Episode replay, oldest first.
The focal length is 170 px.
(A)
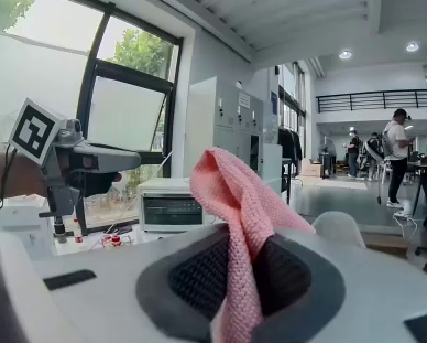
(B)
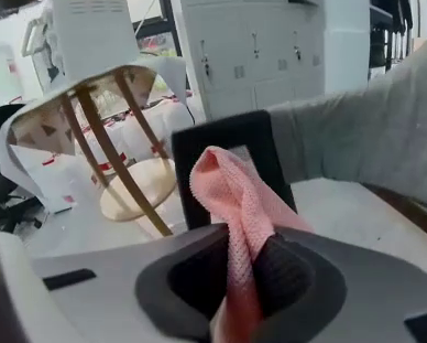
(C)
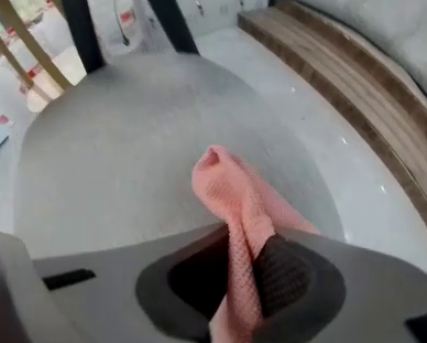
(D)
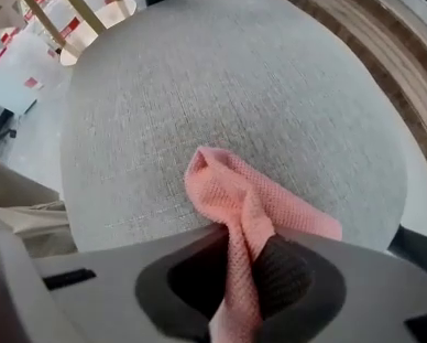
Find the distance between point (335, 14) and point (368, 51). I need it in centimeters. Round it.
27 cm
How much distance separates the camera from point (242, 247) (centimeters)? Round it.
10 cm
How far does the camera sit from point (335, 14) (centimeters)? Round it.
45 cm
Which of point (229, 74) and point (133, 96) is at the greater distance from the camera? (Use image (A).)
Point (229, 74)
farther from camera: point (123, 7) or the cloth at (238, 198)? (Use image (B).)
Point (123, 7)
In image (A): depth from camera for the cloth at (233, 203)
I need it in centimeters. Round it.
11 cm
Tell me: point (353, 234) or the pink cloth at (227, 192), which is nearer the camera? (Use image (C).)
The pink cloth at (227, 192)
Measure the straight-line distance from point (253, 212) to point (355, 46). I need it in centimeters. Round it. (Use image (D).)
92 cm
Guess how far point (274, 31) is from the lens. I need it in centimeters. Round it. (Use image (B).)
66 cm
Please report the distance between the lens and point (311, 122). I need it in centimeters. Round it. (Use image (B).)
16 cm
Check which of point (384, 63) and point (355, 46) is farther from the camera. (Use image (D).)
Point (355, 46)
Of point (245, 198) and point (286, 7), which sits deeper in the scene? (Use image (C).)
Point (286, 7)
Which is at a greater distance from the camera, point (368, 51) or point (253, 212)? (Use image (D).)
Point (368, 51)
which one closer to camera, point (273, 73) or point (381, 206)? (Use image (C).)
Point (381, 206)
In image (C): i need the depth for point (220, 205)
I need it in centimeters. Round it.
11 cm
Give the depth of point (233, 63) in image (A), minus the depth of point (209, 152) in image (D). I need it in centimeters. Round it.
195 cm
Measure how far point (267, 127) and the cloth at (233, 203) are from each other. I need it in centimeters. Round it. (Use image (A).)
312 cm
